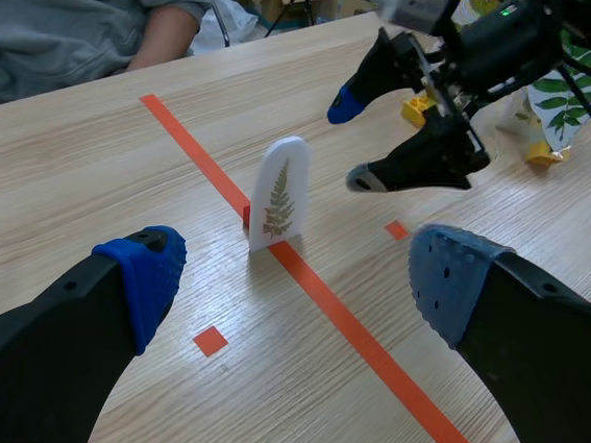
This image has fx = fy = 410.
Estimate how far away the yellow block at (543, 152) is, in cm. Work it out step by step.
True span: about 5.3 cm
Edge pixels: (527, 149), (568, 157)
Span in the image = sqrt((568 - 527)^2 + (157 - 149)^2) = 42 px
Depth = focal length * true span / span in the image = 410 * 5.3 / 42 = 51.7 cm
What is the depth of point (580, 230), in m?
0.44
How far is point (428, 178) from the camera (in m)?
0.29
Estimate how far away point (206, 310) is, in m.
0.34
